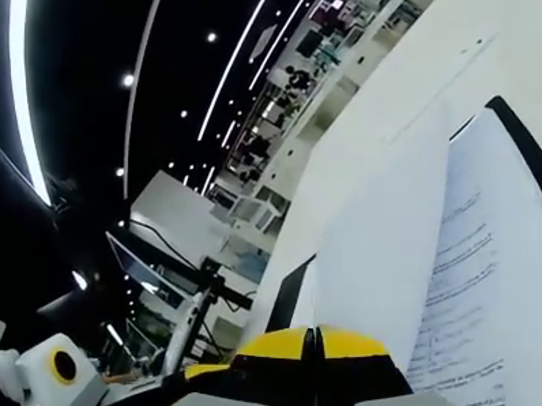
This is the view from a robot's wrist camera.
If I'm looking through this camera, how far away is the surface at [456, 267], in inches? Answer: Around 6.4 inches.
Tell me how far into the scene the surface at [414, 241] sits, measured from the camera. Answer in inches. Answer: That's 9.0 inches.
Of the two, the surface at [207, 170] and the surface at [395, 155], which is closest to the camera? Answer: That would be the surface at [395, 155].
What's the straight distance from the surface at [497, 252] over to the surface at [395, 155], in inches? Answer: About 10.6 inches apart.
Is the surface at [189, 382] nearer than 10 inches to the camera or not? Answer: Yes.
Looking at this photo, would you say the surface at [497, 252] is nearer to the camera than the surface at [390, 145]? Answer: Yes.
